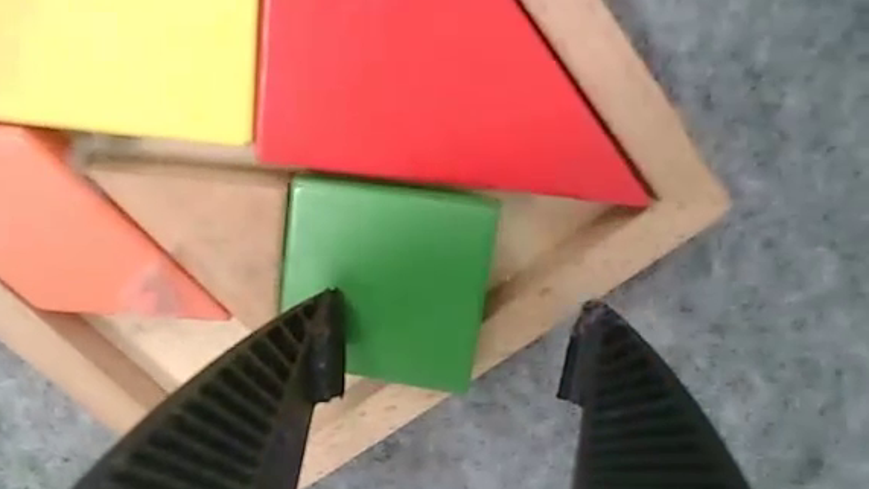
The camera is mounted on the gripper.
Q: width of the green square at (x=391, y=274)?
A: approximately 3.7 cm
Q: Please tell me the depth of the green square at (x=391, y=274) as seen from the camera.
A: approximately 12.6 cm
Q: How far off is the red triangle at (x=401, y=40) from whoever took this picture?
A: approximately 11.1 cm
